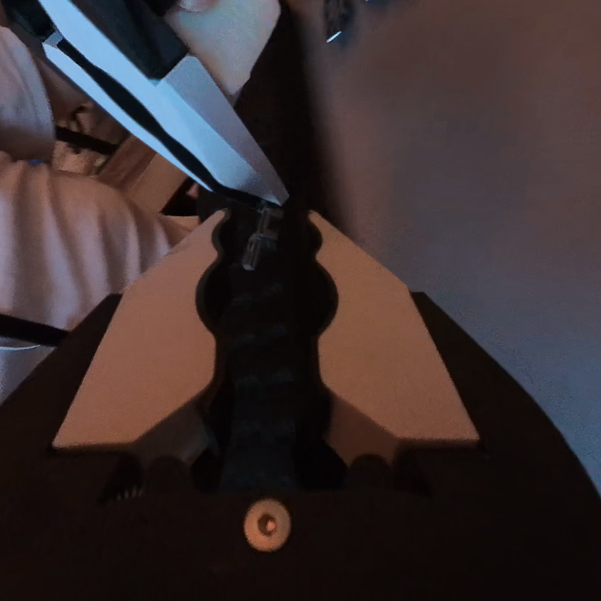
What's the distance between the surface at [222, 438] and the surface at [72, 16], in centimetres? 19.6
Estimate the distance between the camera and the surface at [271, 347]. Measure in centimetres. 19.9
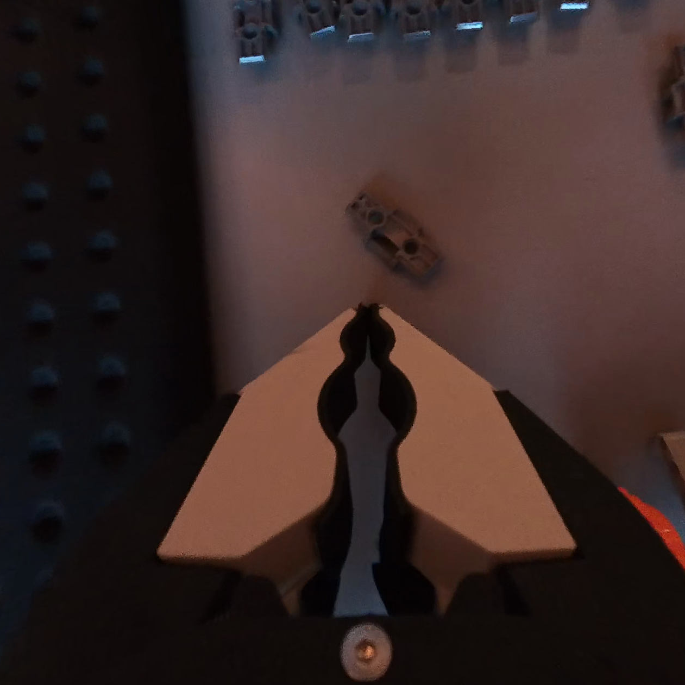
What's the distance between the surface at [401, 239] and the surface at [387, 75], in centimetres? 6.5
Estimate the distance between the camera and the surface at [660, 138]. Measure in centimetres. 14.4
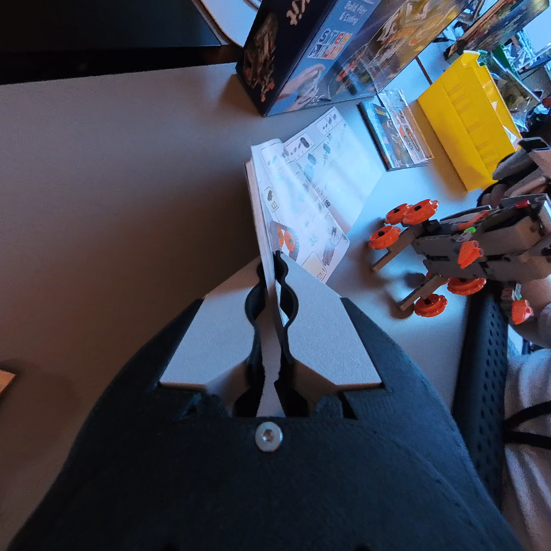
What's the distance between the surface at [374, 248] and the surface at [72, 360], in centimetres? 29.5
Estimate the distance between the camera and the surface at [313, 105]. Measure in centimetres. 30.8
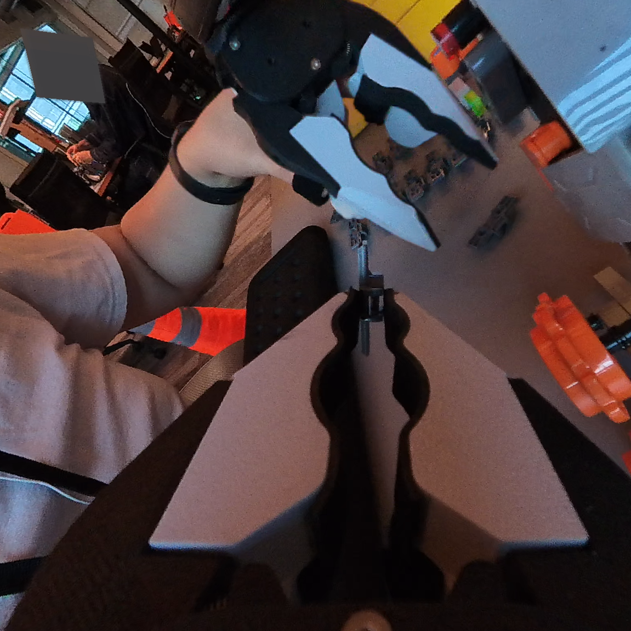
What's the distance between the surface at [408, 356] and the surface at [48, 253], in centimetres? 42.5
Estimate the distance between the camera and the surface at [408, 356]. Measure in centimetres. 10.0
